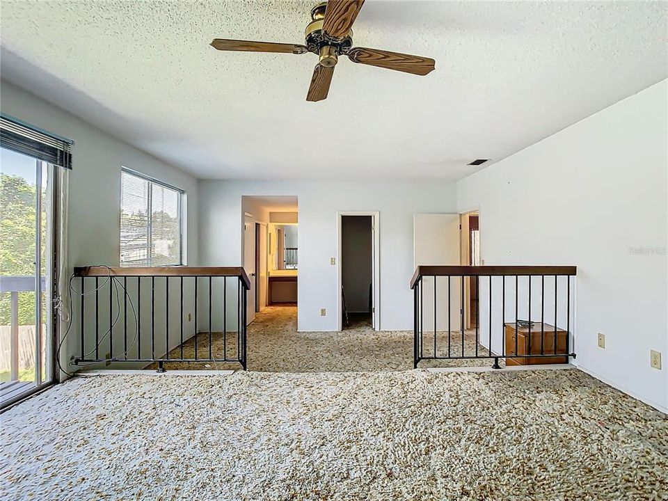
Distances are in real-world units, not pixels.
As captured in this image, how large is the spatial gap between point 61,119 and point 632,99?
13.8 ft

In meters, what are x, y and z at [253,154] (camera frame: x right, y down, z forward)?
(-0.92, -1.10, 4.07)

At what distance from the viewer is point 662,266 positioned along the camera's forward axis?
7.58 feet

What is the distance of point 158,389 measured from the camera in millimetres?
2549

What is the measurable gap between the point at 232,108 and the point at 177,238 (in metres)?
2.81

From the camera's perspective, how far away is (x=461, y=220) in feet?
18.8

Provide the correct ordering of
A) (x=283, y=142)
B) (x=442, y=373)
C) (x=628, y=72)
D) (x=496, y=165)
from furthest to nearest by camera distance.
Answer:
1. (x=496, y=165)
2. (x=283, y=142)
3. (x=442, y=373)
4. (x=628, y=72)

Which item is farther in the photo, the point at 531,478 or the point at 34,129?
the point at 34,129

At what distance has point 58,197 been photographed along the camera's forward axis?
2.70 meters

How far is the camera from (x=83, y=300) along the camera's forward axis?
2.95 metres

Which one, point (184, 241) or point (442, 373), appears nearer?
point (442, 373)

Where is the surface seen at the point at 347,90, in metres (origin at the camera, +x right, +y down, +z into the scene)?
(0.09, -1.10, 2.44)

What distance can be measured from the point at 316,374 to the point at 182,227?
3.33 m

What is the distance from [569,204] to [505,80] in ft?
4.91

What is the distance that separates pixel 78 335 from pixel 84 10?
242 cm

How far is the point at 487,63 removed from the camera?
2.07 m

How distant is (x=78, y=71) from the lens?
215cm

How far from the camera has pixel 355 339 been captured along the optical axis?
507 cm

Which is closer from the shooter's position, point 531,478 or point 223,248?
point 531,478

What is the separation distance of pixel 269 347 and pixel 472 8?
4.12 meters

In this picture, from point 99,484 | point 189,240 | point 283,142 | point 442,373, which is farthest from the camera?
point 189,240

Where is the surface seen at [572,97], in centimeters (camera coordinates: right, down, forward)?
(169, -108, 251)

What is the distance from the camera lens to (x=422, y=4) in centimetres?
157
